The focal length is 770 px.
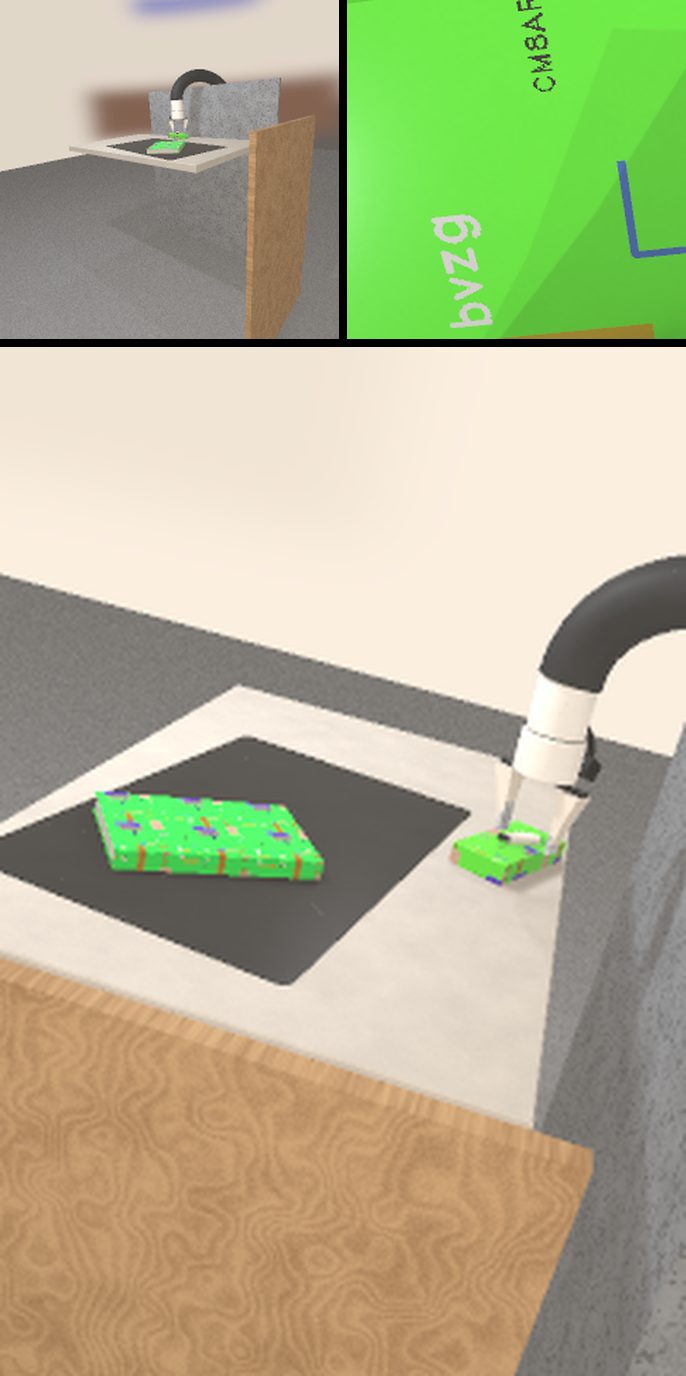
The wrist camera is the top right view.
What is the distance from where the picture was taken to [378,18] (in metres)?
0.08

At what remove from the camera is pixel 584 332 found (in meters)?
0.10

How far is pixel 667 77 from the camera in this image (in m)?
0.08

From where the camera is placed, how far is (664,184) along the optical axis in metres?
0.09

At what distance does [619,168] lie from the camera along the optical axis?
8.6 cm

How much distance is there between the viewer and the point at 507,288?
0.314ft
